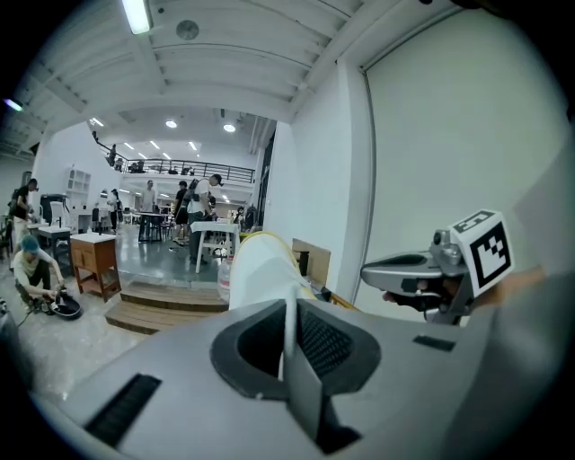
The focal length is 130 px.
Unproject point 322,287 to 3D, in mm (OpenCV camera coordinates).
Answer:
(191, 333, 737)

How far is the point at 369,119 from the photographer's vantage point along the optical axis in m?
0.688

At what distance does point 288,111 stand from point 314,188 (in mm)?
1466

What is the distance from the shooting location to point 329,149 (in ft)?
2.848

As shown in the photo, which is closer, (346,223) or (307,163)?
(346,223)

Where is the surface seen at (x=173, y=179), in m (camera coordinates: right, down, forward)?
(-5.804, -2.545, 5.387)

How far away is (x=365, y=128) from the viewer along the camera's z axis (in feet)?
2.230

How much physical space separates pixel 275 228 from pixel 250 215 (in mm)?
3311

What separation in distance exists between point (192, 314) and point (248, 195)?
20.535ft

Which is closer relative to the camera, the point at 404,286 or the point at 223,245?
the point at 404,286

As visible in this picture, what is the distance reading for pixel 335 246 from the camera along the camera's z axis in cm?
74.2

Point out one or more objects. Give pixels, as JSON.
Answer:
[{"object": "slipper", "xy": [261, 275]}]

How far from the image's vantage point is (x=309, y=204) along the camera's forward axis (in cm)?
109.2

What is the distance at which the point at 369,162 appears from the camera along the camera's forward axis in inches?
27.56

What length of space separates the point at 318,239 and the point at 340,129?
76.3cm

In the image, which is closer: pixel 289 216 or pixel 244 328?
pixel 244 328

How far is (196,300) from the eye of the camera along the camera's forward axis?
4.116ft

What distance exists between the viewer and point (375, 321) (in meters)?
0.062
